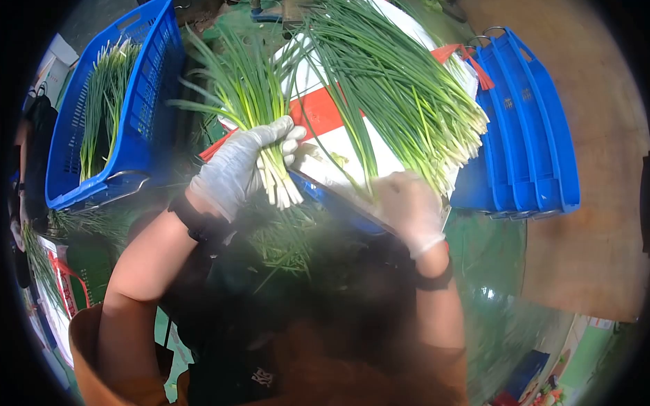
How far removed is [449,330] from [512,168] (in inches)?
19.52

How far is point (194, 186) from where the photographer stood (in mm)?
191

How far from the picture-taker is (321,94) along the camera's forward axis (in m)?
0.37

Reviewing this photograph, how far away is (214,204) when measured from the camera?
201 millimetres

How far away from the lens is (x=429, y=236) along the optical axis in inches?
8.86

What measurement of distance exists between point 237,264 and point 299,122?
0.915 feet

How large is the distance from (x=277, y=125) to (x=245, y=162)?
5.3cm

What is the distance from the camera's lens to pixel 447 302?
218mm

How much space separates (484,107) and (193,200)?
2.608 feet

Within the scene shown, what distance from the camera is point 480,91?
0.50m

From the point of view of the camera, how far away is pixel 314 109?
36.9 centimetres

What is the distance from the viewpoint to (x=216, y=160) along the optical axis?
19.9 cm

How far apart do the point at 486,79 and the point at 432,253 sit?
61.7 cm

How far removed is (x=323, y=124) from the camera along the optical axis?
1.215 ft

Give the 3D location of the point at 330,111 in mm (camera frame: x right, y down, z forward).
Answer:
(10, -173, 377)

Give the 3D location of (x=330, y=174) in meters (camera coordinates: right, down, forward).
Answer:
(0.010, -0.047, 0.345)

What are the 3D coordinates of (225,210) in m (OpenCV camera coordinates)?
(-0.106, 0.008, 0.209)
